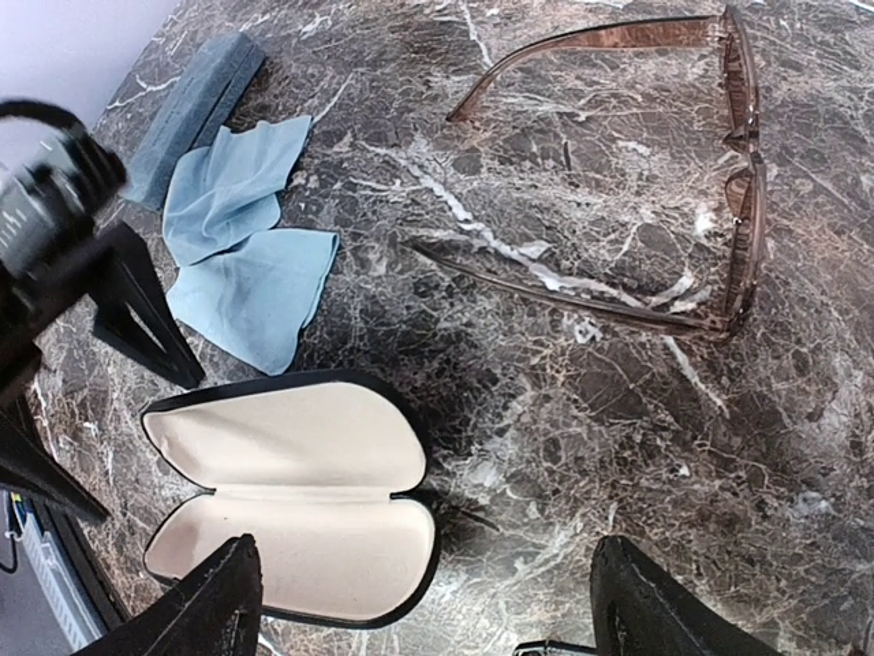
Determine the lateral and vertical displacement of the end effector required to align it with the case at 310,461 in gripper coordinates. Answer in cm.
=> Left 4.8 cm / down 4.4 cm
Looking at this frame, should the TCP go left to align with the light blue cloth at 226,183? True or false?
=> True
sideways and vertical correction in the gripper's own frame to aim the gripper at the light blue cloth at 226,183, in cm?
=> Left 14.0 cm / up 5.1 cm
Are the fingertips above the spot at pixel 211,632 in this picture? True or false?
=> True
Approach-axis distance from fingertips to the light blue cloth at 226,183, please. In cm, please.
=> Approximately 24.9 cm
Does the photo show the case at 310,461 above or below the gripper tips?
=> Above
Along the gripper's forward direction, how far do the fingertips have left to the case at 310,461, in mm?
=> Approximately 83 mm
